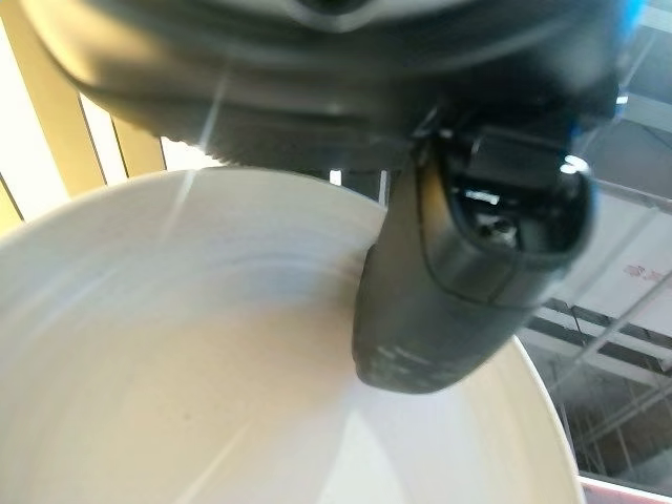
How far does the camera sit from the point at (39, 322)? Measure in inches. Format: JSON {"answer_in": 3.0}
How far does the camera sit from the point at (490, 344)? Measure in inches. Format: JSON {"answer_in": 2.6}
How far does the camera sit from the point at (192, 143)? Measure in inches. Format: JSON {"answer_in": 2.6}
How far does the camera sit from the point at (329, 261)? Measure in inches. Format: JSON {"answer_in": 4.0}
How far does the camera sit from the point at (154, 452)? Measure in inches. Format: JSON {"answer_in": 3.3}
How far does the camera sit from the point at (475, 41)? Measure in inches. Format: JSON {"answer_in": 1.9}
